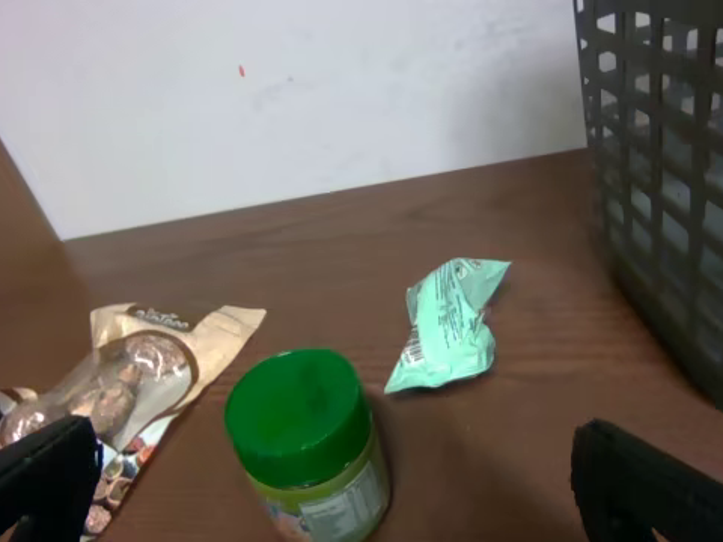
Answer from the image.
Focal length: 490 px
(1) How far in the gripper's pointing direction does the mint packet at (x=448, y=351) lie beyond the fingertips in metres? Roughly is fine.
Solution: approximately 0.17 m
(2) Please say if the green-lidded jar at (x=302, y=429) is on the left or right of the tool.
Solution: left
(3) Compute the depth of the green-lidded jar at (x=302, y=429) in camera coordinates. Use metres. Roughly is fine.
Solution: approximately 0.21 m
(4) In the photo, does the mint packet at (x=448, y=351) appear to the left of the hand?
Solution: no
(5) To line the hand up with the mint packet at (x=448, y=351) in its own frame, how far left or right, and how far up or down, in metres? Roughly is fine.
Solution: right by 0.07 m and down by 0.10 m
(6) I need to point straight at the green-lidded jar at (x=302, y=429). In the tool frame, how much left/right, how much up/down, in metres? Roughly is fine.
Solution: left by 0.01 m and down by 0.08 m
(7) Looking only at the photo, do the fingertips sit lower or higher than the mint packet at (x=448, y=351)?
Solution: lower
